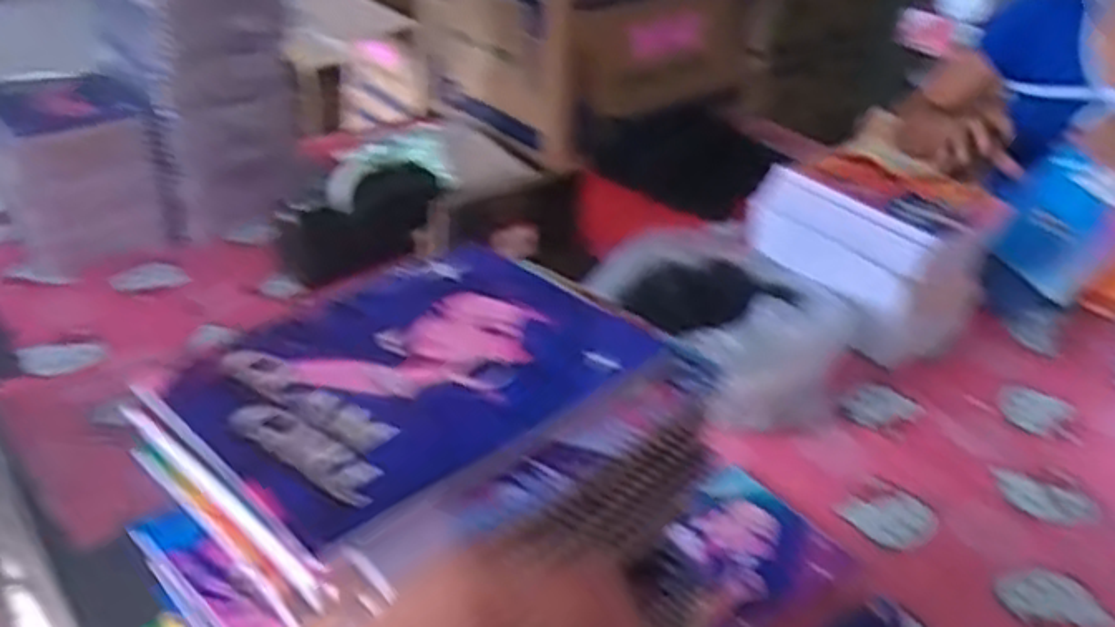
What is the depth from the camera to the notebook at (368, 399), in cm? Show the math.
Edge pixels: (138, 396), (664, 349)
Actual span across the line of sight ≈ 24.1 cm
Apparent span = √((664 − 138)² + (396 − 349)²) = 528 px
Focal length ≈ 990 px
Distance from the camera = focal length × actual span / apparent span = 990 × 24.1 / 528 = 45.2 cm
